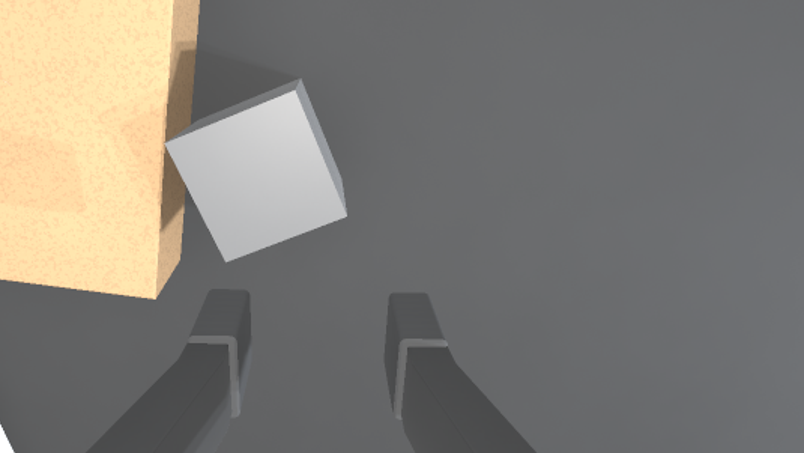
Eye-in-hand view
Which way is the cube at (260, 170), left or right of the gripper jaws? Left.
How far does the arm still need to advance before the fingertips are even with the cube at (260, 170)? 45 millimeters.
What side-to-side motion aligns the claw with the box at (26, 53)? 89 millimeters left.
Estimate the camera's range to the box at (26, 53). 147 millimeters.
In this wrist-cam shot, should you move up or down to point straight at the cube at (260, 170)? Up.
